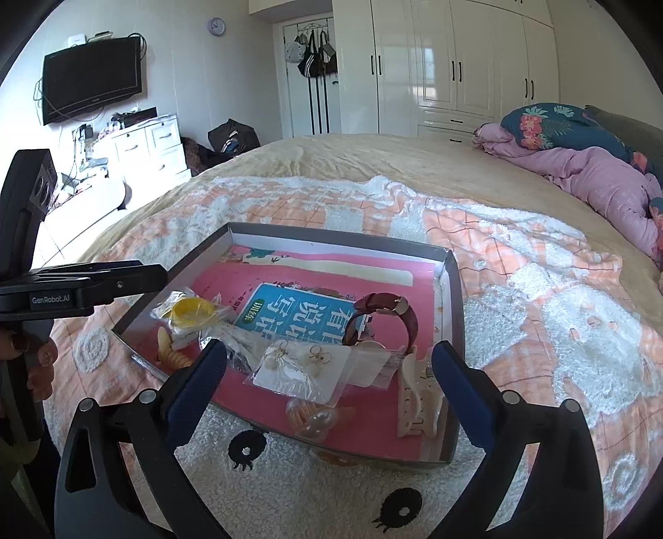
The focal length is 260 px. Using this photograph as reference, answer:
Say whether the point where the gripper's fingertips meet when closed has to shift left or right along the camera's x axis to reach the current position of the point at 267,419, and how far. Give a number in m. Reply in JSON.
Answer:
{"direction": "left", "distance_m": 0.047}

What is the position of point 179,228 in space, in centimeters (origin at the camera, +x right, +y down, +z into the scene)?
(-29.9, -8.8, 43.8)

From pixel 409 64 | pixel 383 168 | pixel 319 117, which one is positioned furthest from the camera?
pixel 319 117

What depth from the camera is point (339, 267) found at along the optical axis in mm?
302

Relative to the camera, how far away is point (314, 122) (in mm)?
2965

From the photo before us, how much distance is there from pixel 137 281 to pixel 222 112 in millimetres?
2584

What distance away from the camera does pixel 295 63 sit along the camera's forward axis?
96.16 inches

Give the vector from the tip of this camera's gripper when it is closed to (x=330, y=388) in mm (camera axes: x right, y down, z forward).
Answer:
(-1, 27, 0)

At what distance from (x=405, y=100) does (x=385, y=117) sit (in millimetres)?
274

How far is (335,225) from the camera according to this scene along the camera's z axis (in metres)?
0.404

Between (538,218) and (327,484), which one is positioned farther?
(538,218)

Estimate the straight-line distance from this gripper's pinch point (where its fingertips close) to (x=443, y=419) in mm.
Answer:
94

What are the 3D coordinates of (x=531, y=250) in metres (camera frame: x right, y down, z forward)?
(0.313, -0.035, 0.304)

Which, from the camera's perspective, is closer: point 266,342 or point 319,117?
point 266,342

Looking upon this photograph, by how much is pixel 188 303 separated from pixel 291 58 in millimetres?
3535

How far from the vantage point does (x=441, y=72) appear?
5.533 feet

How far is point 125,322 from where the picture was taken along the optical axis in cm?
19.6

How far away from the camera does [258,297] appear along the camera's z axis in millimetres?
265

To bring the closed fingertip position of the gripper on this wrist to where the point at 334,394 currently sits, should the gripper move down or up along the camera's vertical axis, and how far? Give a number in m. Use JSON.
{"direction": "down", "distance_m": 0.030}

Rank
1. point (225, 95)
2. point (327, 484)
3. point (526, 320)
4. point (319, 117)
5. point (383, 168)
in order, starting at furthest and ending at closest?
point (319, 117) > point (225, 95) > point (383, 168) > point (526, 320) > point (327, 484)

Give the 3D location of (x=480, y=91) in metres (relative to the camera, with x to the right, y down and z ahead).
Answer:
(1.457, -1.750, 1.652)

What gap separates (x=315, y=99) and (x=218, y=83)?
1393 millimetres

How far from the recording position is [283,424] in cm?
15.8

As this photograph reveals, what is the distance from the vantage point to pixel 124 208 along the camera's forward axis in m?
1.040

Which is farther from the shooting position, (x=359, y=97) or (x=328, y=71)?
(x=328, y=71)

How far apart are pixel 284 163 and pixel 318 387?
83.0 cm

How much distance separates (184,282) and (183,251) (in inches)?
4.45
